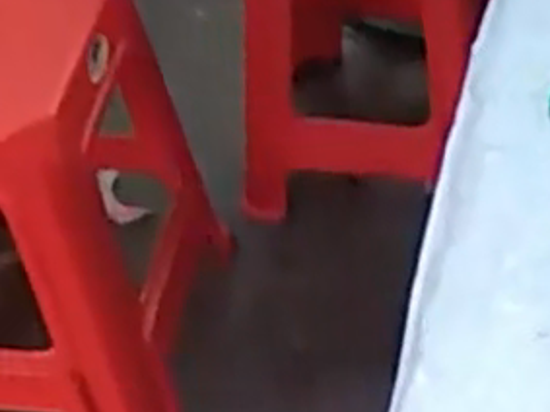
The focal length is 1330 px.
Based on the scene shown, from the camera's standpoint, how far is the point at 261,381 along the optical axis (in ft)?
5.64

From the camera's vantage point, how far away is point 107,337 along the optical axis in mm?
1478

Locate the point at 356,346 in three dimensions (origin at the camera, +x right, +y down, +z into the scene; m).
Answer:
(0.102, 0.176, 1.657)

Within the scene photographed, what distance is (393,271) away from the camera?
5.455ft

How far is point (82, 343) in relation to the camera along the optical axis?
1478 millimetres

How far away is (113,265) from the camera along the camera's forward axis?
4.783 feet

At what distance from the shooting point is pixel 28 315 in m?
1.89

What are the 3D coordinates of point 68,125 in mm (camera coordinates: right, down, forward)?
(-209, -82, 1382)

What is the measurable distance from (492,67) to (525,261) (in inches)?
8.77

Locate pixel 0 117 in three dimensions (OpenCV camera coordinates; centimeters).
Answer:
(-25.7, -8.4, 128.5)

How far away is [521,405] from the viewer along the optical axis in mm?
742

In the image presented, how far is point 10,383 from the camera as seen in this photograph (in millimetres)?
1494

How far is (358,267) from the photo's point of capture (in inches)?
67.31
